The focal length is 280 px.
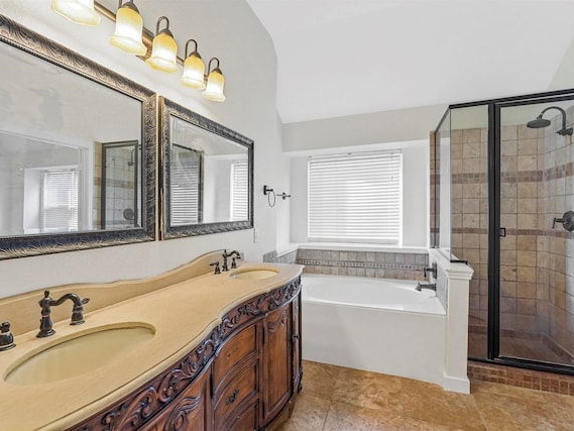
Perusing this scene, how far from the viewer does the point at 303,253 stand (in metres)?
3.66

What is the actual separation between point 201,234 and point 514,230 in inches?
117

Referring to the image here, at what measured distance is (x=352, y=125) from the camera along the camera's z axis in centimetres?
338

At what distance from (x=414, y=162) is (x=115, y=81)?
3.20m

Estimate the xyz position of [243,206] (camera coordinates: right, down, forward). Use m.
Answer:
(-0.36, -0.07, 2.28)

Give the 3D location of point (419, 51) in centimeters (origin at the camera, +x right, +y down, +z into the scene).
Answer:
(122, -152, 263)

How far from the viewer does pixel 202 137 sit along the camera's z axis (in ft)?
5.86

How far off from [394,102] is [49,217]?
3234 mm

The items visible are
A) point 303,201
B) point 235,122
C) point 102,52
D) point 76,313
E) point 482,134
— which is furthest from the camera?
point 303,201

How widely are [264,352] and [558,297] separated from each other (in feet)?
9.25

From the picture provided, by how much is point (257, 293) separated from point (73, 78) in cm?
116

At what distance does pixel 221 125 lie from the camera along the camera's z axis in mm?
1975

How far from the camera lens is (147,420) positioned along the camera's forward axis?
2.28ft

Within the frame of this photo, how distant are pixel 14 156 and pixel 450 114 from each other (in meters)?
2.98

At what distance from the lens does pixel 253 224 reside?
2.43 metres

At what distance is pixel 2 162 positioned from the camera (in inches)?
33.0

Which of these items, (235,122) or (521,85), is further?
(521,85)

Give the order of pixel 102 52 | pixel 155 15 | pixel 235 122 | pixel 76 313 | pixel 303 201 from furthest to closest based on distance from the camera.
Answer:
pixel 303 201 → pixel 235 122 → pixel 155 15 → pixel 102 52 → pixel 76 313

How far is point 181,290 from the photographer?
4.53 ft

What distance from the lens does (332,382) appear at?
2176mm

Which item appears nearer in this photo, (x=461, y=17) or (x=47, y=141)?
(x=47, y=141)

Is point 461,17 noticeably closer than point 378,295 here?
Yes

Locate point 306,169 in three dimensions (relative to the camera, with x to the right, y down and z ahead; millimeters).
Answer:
(264, -649, 3924)
